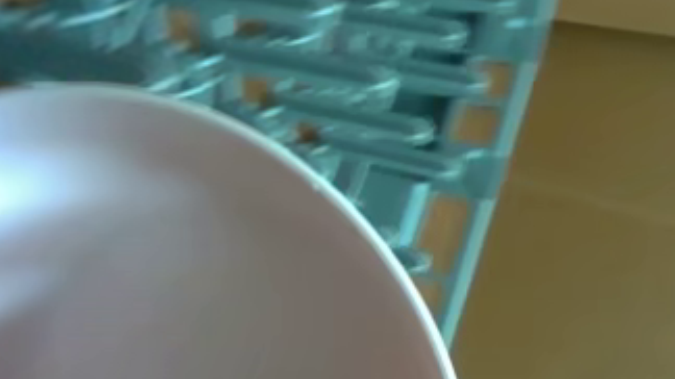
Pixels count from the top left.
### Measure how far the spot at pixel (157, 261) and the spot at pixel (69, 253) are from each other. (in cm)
1.6 centimetres

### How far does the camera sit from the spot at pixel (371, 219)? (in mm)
411 millimetres

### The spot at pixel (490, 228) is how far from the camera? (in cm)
67.3 centimetres

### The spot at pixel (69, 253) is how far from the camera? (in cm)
14.3 centimetres

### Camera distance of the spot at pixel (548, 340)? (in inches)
24.3 inches

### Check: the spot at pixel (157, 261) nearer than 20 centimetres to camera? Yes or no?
yes

